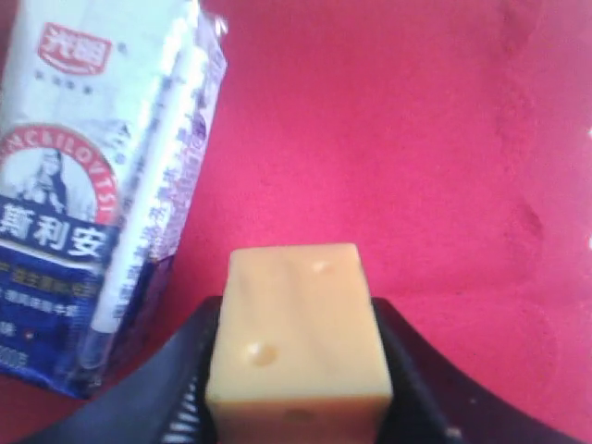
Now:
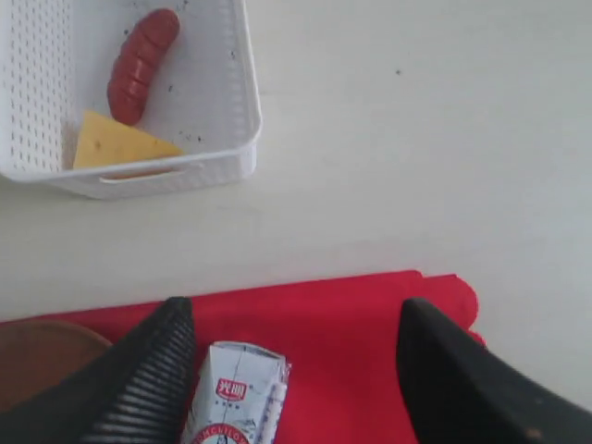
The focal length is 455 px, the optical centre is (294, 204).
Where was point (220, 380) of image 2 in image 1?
[49, 27]
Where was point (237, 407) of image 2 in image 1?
[87, 90]
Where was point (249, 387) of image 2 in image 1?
[117, 47]
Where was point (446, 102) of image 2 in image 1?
out of view
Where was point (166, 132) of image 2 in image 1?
out of view
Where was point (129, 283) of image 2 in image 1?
out of view
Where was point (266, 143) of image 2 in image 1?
out of view
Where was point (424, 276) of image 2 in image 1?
out of view
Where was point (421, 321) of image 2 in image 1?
on the gripper
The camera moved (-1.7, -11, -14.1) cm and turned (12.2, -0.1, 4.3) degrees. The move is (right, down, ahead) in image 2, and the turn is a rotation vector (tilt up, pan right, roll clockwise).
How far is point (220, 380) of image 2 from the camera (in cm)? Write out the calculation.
Same point in image 1: (49, 27)
Lens distortion: small
Corrected for the turn = (49, 27) rotated by (-12.2, 0.1, -4.3) degrees = (54, 149)
Parallax in y = 149 - 380 = -231 px
Pixels from centre = 149 - 204 = -55 px
Depth = (focal length · move down - pixels from centre · move ahead) / parallax = (455 · (-11) - (-55) · (-14.1)) / (-231) = (-5005 - 775.5) / (-231) = -5780.5 / (-231) = 25.0 cm
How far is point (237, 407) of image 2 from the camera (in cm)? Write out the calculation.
Same point in image 1: (87, 90)
Lens distortion: small
Corrected for the turn = (87, 90) rotated by (-12.2, 0.1, -4.3) degrees = (89, 204)
Parallax in y = 204 - 407 = -203 px
Pixels from centre = 204 - 204 = 0 px
Depth = (focal length · move down - pixels from centre · move ahead) / parallax = (455 · (-11) - 0 · (-14.1)) / (-203) = (-5005 - 0) / (-203) = -5005 / (-203) = 24.7 cm
